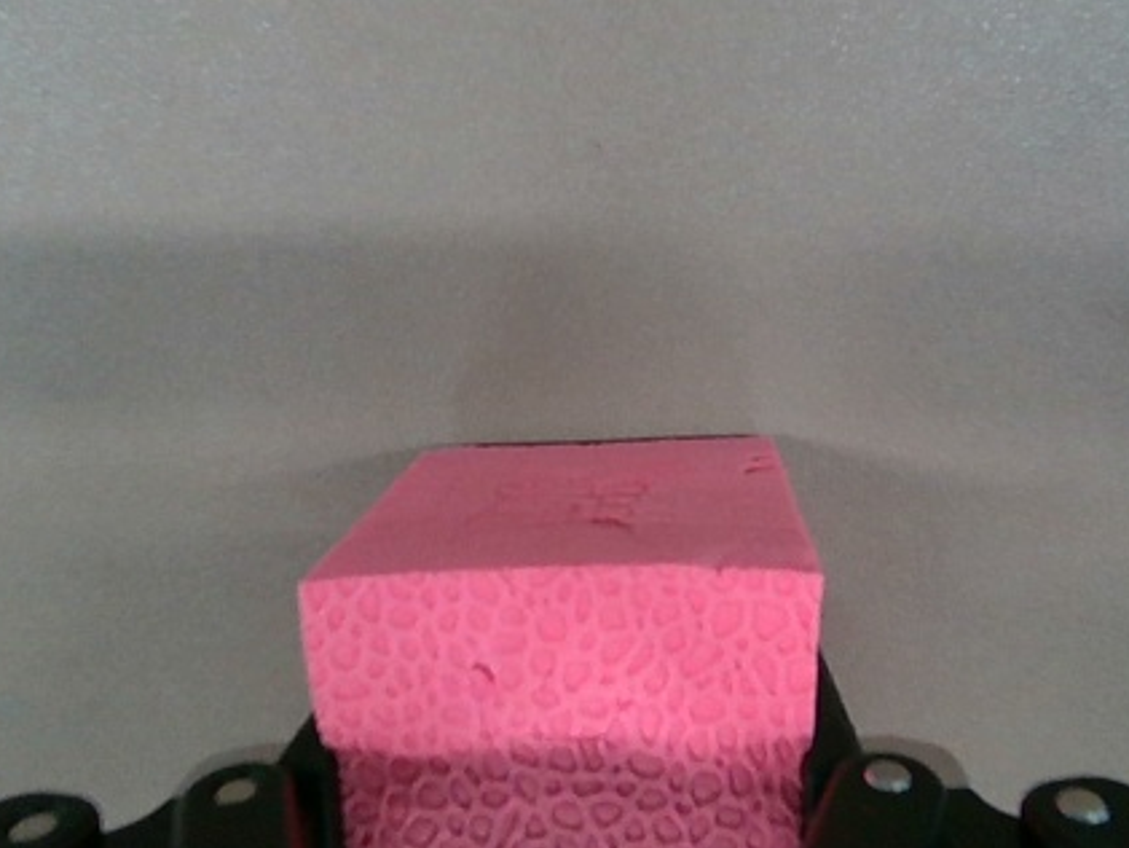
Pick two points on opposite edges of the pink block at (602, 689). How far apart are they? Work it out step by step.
True size: about 5.8 cm
Opposite edges: (312, 689), (813, 689)
Apparent size = 813 - 312 = 501 px
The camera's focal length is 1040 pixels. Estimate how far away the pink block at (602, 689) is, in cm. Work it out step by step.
Depth = focal length * true size / apparent size = 1040 * 5.8 / 501 = 12.0 cm
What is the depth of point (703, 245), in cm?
17.8
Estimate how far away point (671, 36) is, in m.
0.17
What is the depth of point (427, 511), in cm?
14.2
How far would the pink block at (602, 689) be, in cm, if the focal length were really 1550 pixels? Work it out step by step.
Depth = focal length * true size / apparent size = 1550 * 5.8 / 501 = 17.9 cm
